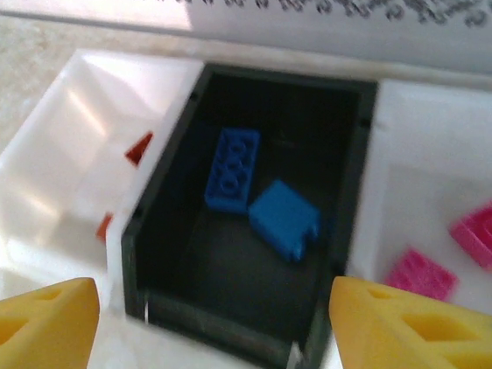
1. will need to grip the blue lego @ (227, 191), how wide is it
Maybe 3.1 centimetres.
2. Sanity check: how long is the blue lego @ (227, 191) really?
Best guess, 6.8 centimetres.
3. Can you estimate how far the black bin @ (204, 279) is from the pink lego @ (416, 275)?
They're about 13.8 centimetres apart.
